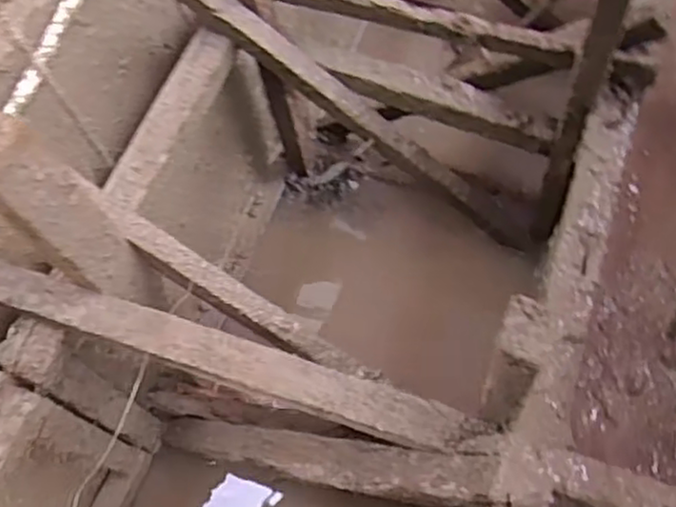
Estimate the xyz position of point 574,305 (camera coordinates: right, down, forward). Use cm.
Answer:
(26.3, 5.8, 79.1)

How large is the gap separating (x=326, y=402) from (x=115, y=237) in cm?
31.1

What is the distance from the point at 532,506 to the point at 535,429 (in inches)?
2.90

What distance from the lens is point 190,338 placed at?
793 millimetres

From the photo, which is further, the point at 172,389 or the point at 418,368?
the point at 418,368

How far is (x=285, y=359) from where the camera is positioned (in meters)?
0.77

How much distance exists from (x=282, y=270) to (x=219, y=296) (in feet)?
1.64

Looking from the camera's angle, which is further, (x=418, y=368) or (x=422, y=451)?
(x=418, y=368)

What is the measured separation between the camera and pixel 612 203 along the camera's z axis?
0.83 m

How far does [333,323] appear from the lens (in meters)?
1.44

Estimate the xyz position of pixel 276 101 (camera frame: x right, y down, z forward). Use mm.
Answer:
(-106, -262, 1229)

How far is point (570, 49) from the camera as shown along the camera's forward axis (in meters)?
0.89

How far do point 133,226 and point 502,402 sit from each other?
18.46 inches

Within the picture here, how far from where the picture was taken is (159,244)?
0.86 m

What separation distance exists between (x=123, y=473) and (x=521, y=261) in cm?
77.6

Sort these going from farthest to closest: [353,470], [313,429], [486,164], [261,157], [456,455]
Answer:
1. [486,164]
2. [261,157]
3. [313,429]
4. [353,470]
5. [456,455]

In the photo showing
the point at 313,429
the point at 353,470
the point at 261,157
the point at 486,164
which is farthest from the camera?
the point at 486,164

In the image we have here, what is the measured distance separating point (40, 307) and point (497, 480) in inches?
21.36

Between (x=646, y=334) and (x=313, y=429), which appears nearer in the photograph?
(x=646, y=334)

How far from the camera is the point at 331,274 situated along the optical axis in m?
1.43

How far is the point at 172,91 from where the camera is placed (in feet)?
3.28

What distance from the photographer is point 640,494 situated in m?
0.65

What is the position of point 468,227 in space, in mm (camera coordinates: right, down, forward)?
(248, -50, 1352)
